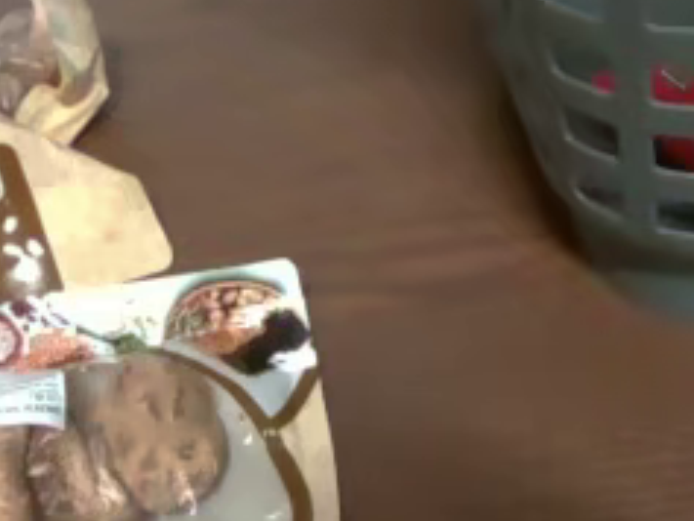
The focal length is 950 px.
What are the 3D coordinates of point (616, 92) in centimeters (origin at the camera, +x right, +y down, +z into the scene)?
(6.5, -4.1, 23.9)

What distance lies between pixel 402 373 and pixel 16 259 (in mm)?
144

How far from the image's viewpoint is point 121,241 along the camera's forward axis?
0.358 m

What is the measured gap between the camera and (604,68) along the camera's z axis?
25.3 cm

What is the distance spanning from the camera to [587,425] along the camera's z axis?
287 mm

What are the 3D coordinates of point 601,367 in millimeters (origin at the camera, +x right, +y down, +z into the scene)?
(76, 32, 302)

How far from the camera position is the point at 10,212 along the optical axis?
345 millimetres

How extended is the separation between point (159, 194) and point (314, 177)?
0.222ft

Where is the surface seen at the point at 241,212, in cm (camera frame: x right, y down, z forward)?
(-4.4, -2.0, 38.5)

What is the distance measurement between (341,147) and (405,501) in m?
0.173

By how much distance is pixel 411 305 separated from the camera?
0.332 meters

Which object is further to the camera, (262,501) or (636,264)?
(636,264)

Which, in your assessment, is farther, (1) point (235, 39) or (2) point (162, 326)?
(1) point (235, 39)

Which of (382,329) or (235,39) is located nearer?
(382,329)

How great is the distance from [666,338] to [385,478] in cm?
9.7

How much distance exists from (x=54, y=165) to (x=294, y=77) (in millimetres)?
136

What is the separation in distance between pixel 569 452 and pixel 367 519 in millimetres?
60

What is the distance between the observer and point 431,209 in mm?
366

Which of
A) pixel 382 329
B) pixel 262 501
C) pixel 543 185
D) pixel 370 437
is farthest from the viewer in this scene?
pixel 543 185

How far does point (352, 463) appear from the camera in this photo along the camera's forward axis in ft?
0.950

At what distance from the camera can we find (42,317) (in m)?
0.294

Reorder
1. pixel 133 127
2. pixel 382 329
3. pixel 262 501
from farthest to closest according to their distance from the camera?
pixel 133 127 → pixel 382 329 → pixel 262 501

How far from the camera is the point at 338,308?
33.7 centimetres
